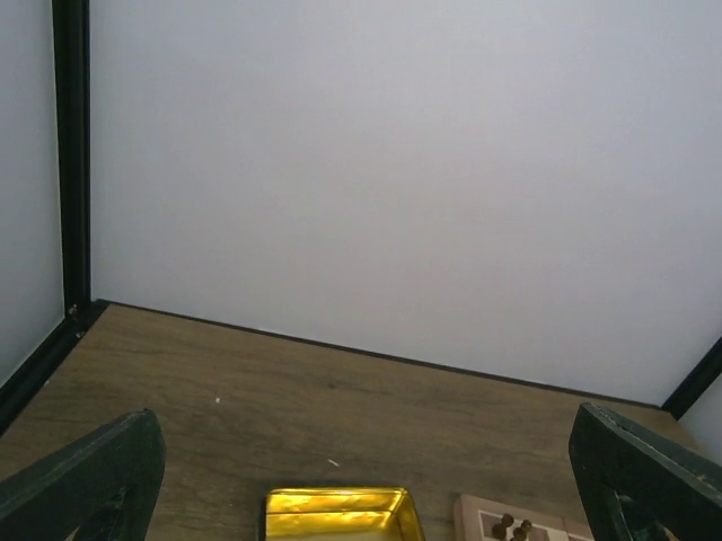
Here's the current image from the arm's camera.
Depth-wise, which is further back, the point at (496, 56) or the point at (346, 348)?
The point at (346, 348).
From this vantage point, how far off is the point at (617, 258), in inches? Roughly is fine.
31 in.
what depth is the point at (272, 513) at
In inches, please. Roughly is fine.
19 in.
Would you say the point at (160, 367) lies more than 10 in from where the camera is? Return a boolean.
True
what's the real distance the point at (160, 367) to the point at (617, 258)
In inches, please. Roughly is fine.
30 in.
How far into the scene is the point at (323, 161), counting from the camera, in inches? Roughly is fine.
26 in.
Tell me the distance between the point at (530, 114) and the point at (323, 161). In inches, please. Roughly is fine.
12 in.
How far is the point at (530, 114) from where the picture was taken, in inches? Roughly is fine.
25 in.
